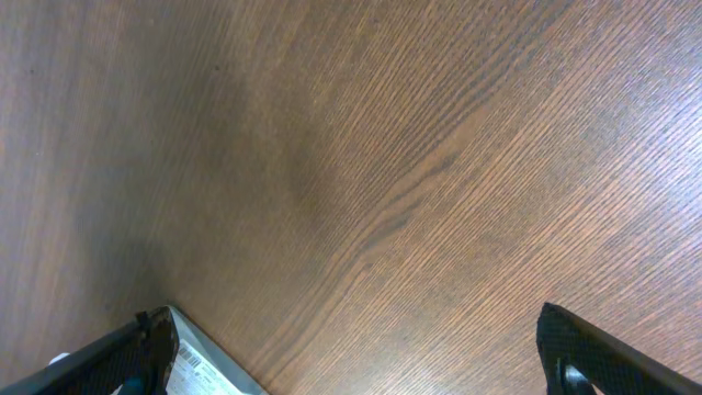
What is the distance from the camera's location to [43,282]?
43.0cm

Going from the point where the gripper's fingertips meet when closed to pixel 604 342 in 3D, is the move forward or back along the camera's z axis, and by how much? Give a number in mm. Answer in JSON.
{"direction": "back", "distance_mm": 25}

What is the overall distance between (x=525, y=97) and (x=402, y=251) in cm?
12.6

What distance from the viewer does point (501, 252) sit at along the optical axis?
0.750ft

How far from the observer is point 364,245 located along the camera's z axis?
0.859 feet

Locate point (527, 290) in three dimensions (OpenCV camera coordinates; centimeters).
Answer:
(11.6, 6.1, 22.9)

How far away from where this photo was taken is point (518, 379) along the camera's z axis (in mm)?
245

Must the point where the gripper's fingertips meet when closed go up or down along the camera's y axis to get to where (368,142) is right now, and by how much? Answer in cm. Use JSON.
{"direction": "up", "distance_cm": 7.2}

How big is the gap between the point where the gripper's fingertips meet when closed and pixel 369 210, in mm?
162

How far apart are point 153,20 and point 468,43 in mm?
245

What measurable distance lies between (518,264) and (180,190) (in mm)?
276

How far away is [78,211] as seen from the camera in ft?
1.224

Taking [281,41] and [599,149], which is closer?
[599,149]

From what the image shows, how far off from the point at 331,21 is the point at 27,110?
1.138 feet

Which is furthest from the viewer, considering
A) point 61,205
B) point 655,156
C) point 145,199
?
point 61,205

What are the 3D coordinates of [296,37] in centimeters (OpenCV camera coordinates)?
(-3.5, -10.9, 24.3)

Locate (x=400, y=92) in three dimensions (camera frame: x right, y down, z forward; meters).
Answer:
(0.034, -0.066, 0.227)

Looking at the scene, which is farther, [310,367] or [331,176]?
[310,367]

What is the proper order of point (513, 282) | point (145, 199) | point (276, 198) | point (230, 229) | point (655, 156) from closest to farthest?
point (655, 156) → point (513, 282) → point (276, 198) → point (230, 229) → point (145, 199)

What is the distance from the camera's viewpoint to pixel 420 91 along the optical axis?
8.76 inches

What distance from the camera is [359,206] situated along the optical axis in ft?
0.841

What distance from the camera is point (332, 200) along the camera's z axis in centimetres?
26.2

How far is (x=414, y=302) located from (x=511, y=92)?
154 millimetres

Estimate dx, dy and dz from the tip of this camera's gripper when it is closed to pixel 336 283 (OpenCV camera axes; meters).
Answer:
(-0.009, 0.034, 0.184)

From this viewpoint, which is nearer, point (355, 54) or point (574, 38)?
point (574, 38)

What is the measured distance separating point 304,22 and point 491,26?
0.119 m

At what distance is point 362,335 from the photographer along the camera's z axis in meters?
0.282
